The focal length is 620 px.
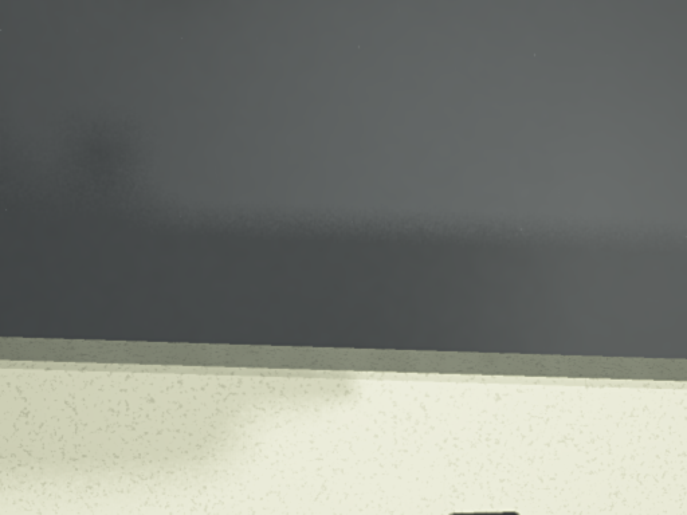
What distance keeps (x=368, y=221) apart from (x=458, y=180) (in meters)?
0.174

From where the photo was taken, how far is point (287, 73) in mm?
1059

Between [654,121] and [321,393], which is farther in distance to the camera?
[654,121]

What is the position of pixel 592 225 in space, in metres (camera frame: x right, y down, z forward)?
(0.443, -0.056, 1.106)

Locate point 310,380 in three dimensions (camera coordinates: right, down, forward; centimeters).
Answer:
(-1.0, 3.8, 19.2)

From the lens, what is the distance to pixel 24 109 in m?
1.057

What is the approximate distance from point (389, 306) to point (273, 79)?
1.460 feet

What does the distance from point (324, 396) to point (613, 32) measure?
107.8 centimetres

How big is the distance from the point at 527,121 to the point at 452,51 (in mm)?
178

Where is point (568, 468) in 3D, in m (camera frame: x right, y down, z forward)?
(0.072, 0.067, 0.198)

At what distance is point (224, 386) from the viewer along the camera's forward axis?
7.54 inches

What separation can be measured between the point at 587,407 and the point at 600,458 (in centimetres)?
1.8

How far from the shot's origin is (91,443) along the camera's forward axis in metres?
0.193

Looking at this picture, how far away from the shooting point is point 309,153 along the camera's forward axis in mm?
1078

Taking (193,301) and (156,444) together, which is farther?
(193,301)

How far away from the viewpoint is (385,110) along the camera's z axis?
107.1 centimetres

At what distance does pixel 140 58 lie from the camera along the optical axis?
41.35 inches

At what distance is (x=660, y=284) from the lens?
112.3 centimetres

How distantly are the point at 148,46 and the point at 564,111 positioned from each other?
2.366ft

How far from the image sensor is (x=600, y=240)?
111.0 cm
